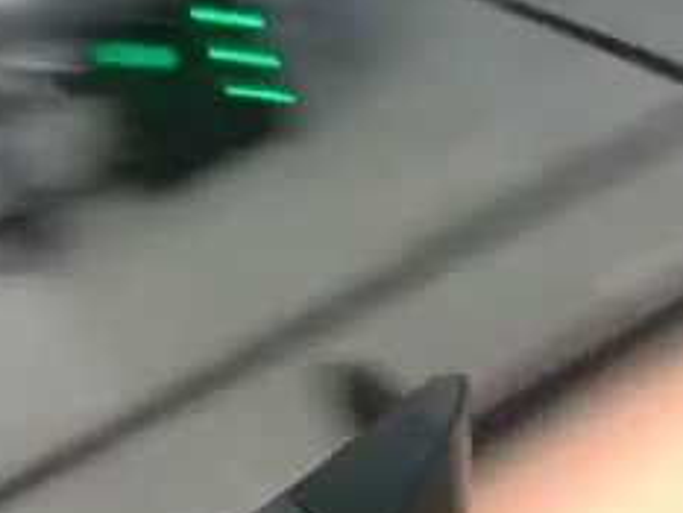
**How far into the scene is the surface at (233, 57), counting from the camera?
Options: 8.5 ft | 90.4 ft | 41.1 ft | 18.7 ft**
8.5 ft

**How far into the scene is the surface at (121, 112), counting from the camera?
Options: 17.4 ft | 35.7 ft | 8.5 ft**
8.5 ft

**How far into the scene is the surface at (338, 247), counting from the camera?
Options: 3.5 ft | 7.2 ft**
7.2 ft

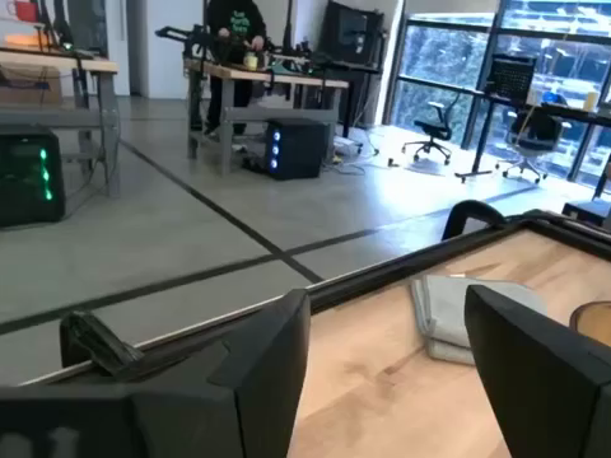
**How far into the scene is the surface at (38, 246), counting from the camera?
Options: 7.0 ft | 4.4 ft**
7.0 ft

**How far into the scene is the surface at (504, 23), counting from the camera?
Options: 14.7 ft | 31.2 ft | 66.2 ft**
14.7 ft

**How far into the scene is the surface at (108, 106), counting from the camera?
Options: 17.5 ft | 8.2 ft | 37.4 ft | 80.1 ft**
8.2 ft

